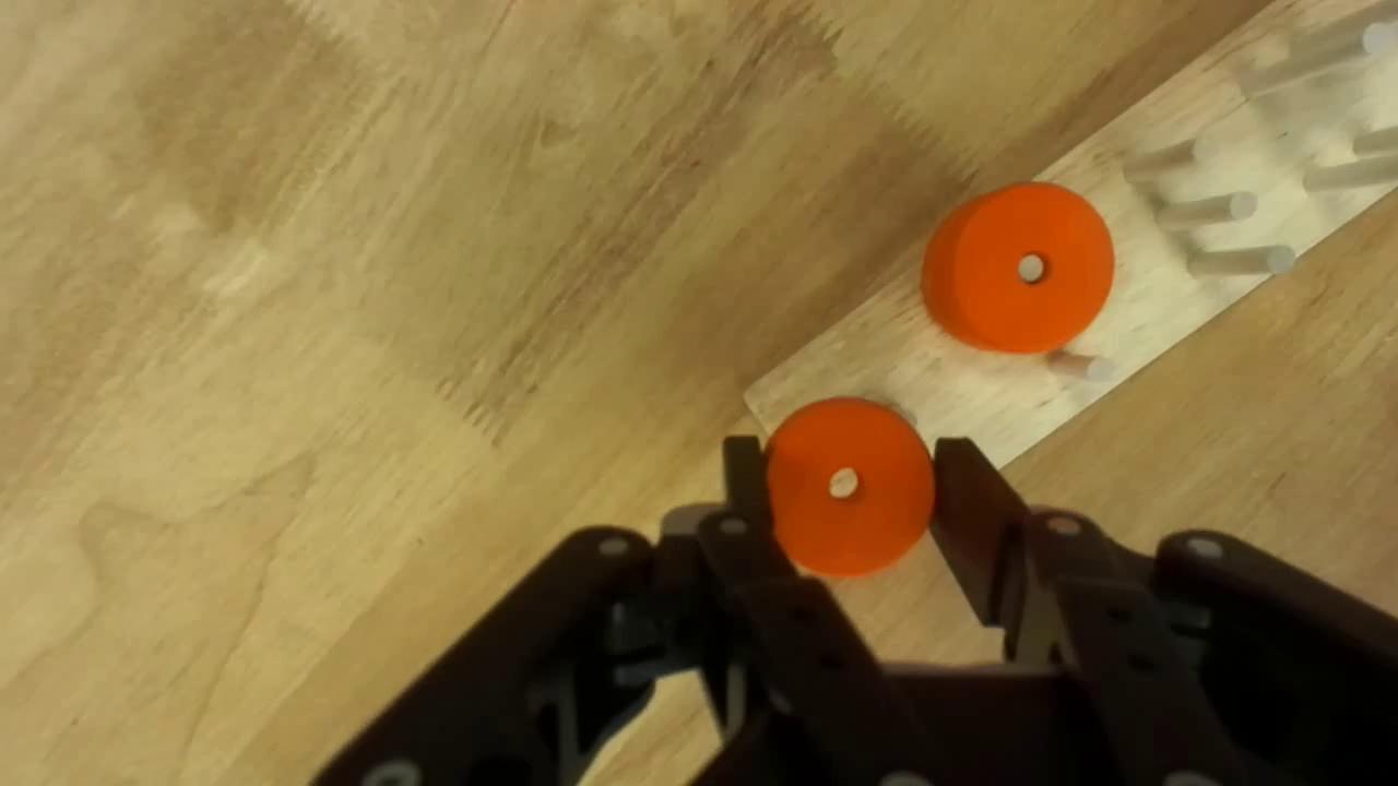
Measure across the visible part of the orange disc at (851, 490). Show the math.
Physical size: about 3.5 cm
Edge pixels: (851, 397), (851, 576)
Apparent size = 576 - 397 = 179 px
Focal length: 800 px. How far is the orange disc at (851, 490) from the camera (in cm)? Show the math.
Distance from the camera = focal length * physical size / apparent size = 800 * 3.5 / 179 = 15.6 cm
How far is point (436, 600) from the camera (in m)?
0.212
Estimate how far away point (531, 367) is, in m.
0.206
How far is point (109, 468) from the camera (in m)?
0.207
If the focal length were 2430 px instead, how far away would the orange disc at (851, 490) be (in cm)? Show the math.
Distance from the camera = focal length * physical size / apparent size = 2430 * 3.5 / 179 = 47.5 cm
